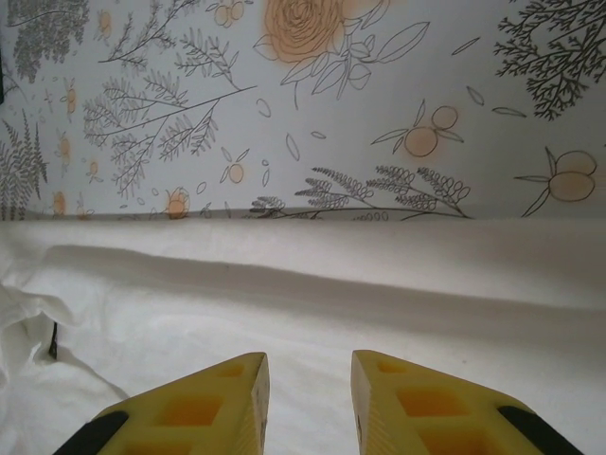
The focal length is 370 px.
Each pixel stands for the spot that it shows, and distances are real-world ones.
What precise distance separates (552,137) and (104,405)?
0.31 metres

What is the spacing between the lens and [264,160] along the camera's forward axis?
170mm

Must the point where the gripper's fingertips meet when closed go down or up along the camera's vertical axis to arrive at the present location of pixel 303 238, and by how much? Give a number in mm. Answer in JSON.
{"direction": "up", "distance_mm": 31}

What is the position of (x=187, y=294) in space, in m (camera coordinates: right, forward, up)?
(-0.066, 0.205, -0.037)

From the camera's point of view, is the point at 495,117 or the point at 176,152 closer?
the point at 495,117

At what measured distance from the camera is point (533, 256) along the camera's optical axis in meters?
0.12

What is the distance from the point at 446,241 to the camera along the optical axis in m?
0.13

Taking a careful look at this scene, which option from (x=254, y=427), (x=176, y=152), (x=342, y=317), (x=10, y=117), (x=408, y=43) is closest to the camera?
(x=254, y=427)

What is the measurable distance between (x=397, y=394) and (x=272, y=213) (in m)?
0.11

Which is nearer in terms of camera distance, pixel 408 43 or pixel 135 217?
pixel 408 43

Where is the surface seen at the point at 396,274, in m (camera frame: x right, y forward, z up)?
(0.034, 0.140, -0.018)

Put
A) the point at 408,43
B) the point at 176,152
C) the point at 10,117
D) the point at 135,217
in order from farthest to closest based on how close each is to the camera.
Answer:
the point at 10,117
the point at 135,217
the point at 176,152
the point at 408,43

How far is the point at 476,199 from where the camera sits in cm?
12.3

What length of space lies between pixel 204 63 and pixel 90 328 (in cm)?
20.5

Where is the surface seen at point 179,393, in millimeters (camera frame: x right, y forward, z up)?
(-24, 70, -32)

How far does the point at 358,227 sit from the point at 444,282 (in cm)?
3.8

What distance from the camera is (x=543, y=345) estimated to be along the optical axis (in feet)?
0.38

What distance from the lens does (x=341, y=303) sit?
0.502ft

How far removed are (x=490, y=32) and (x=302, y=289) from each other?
0.12m

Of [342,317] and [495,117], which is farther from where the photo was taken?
[342,317]

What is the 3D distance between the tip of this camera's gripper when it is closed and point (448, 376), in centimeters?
3.4

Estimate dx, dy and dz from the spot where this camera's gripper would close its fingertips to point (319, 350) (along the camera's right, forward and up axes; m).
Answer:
(0.005, 0.067, -0.018)

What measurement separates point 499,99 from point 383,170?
0.04m

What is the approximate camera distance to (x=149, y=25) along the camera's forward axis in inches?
8.23

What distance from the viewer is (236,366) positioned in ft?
0.27

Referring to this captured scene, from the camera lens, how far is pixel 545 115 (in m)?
0.11

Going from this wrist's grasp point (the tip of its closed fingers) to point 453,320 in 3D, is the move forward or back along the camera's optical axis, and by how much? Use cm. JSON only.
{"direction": "forward", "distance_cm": 3.6}
